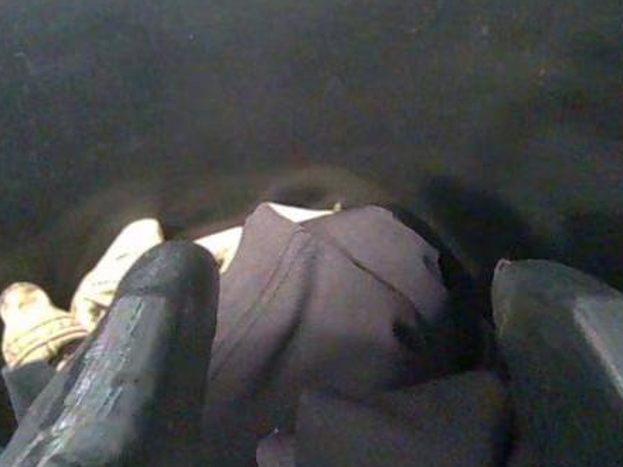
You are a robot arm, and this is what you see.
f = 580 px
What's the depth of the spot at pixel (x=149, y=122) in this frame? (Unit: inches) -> 9.3 in
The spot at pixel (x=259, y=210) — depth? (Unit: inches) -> 9.1 in
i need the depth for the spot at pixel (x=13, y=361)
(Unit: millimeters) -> 231 mm
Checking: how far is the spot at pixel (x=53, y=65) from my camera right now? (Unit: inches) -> 8.4 in
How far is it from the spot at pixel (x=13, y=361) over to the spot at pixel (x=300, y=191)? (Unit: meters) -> 0.138 m
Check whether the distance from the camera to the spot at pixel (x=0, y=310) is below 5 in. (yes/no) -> No
